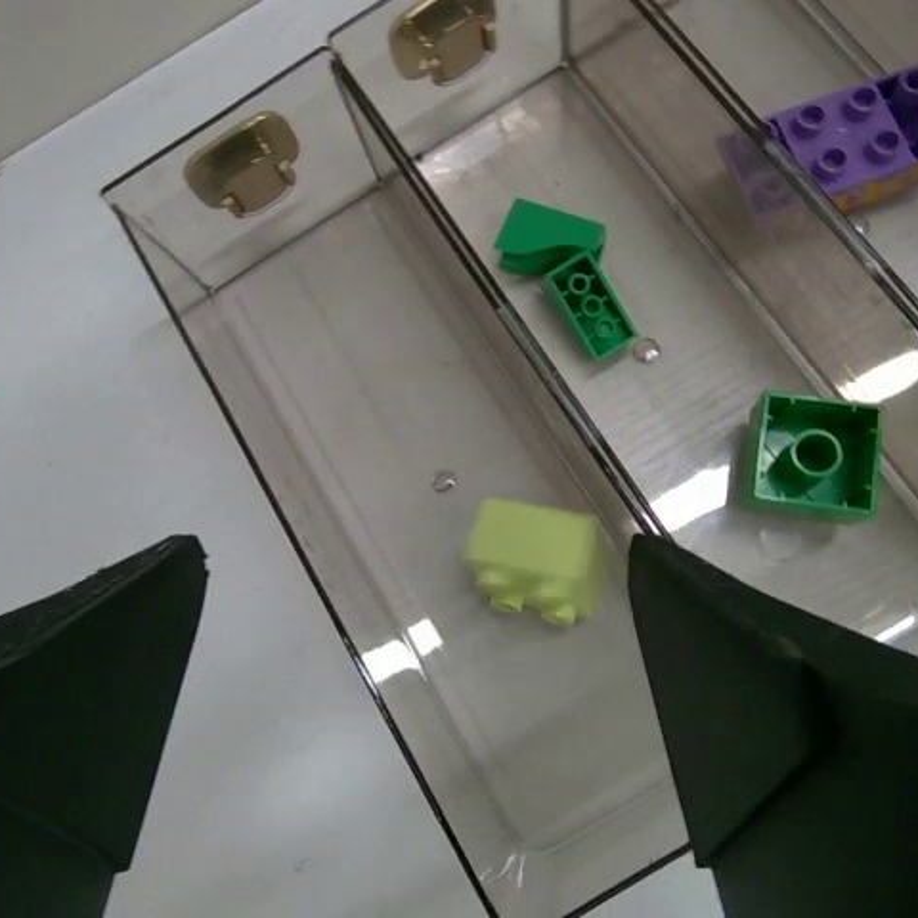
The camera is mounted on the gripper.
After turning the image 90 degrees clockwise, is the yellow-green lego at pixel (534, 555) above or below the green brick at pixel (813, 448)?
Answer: above
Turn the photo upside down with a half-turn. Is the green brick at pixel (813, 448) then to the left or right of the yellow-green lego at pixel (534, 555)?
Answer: left
